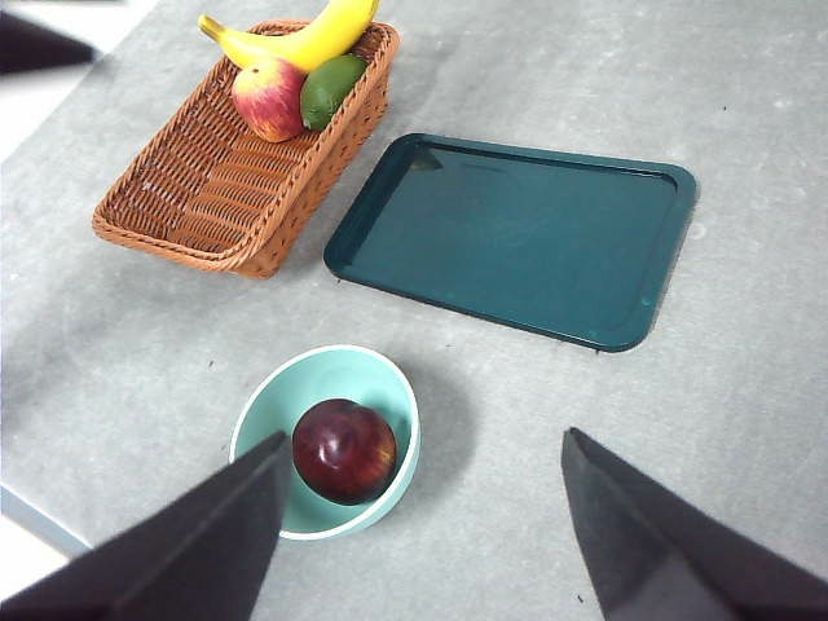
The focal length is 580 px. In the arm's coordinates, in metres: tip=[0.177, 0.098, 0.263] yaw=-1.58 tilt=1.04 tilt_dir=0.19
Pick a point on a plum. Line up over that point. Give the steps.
Plum: pixel (346, 450)
Going straight down, the gripper lands: below the picture
Error right in the picture: about -0.108 m
Error up in the picture: about 0.084 m
Picture right, in the arm's axes = (cos(yaw), sin(yaw)) = (cos(-1.58), sin(-1.58)) = (-0.009, -1.000)
Picture up, in the arm's axes = (-sin(yaw), cos(yaw)) = (1.000, -0.009)
Move = error right * picture right + error up * picture up = -0.108 * (-0.009, -1.000) + 0.084 * (1.000, -0.009) = (0.085, 0.107) m
Target = tip + move = (0.177, 0.098) + (0.085, 0.107) = (0.262, 0.205) m
Length of the move = sqrt(0.085^2 + 0.107^2) = 0.137 m
Lined up already (within 0.02 m)? 0.137 >= 0.02, so no
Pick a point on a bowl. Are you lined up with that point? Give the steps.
Bowl: pixel (338, 373)
Going straight down, the gripper lands: below the picture
Error right in the picture: about -0.128 m
Error up in the picture: about 0.150 m
Picture right, in the arm's axes = (cos(yaw), sin(yaw)) = (cos(-1.58), sin(-1.58)) = (-0.009, -1.000)
Picture up, in the arm's axes = (-sin(yaw), cos(yaw)) = (1.000, -0.009)
Move = error right * picture right + error up * picture up = -0.128 * (-0.009, -1.000) + 0.150 * (1.000, -0.009) = (0.151, 0.127) m
Target = tip + move = (0.177, 0.098) + (0.151, 0.127) = (0.328, 0.225) m
Length of the move = sqrt(0.151^2 + 0.127^2) = 0.197 m
Lined up (within 0.02 m)? 0.197 >= 0.02, so no
